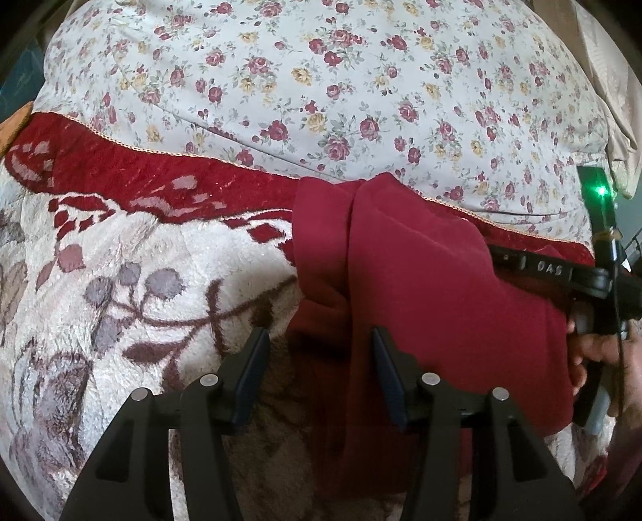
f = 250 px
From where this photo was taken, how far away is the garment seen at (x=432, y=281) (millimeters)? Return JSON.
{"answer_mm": 141}
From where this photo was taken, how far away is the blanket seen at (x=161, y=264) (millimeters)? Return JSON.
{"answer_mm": 145}
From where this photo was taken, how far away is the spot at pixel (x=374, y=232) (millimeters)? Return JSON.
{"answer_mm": 164}
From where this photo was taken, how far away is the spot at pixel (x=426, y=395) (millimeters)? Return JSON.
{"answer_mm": 68}
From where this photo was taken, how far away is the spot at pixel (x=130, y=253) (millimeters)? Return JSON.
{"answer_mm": 139}
